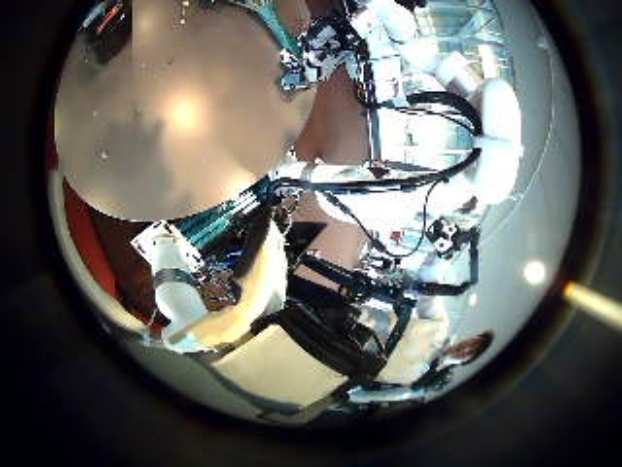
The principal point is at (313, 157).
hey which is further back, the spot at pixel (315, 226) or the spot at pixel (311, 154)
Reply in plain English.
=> My answer is the spot at pixel (311, 154).
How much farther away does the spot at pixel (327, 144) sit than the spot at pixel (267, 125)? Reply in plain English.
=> Close to 164.6 centimeters.
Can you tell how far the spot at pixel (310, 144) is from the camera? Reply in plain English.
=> Depth: 173.9 centimeters.
